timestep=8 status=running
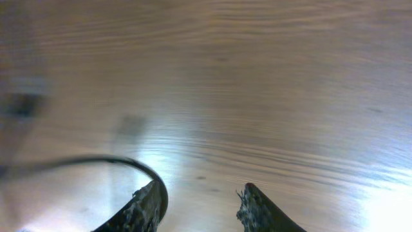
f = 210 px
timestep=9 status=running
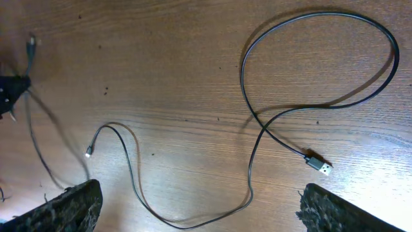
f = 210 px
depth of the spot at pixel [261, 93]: 26.3 cm
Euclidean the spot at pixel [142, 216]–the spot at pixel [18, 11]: 46.2 cm
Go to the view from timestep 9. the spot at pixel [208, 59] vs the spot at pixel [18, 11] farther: The spot at pixel [18, 11]
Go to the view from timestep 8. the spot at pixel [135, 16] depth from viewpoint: 27.9 cm
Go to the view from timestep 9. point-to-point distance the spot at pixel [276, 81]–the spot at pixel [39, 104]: 49.0 cm
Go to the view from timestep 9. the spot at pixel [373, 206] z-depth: 25.1 cm
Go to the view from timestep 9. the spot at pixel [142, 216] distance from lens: 42.8 cm
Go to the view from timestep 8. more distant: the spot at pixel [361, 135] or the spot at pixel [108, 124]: The spot at pixel [108, 124]
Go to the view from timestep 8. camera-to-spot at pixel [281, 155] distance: 25.7 cm
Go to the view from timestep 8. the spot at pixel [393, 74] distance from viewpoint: 19.0 cm
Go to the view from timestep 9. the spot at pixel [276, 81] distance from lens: 25.2 cm
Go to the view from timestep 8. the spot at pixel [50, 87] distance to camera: 40.0 cm
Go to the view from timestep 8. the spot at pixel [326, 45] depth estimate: 20.4 cm
